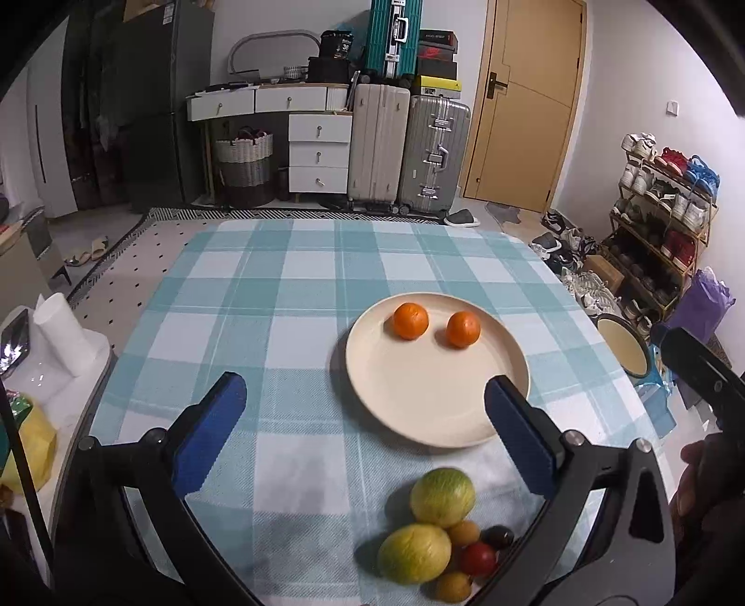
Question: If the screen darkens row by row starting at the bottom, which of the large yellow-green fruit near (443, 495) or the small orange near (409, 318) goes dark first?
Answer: the large yellow-green fruit

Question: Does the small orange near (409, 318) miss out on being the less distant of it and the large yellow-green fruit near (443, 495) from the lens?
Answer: yes

